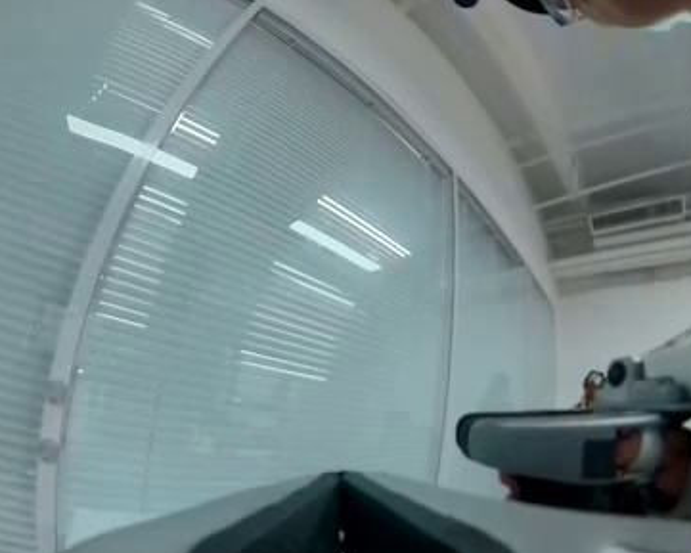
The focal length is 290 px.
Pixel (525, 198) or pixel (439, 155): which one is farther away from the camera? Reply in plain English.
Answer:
In this photo, of pixel (525, 198) and pixel (439, 155), the more distant one is pixel (525, 198).
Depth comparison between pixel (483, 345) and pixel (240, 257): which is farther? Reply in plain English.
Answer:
Of pixel (483, 345) and pixel (240, 257), the more distant from the viewpoint is pixel (483, 345).
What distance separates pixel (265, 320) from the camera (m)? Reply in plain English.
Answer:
The range from the camera to pixel (265, 320) is 0.7 metres.
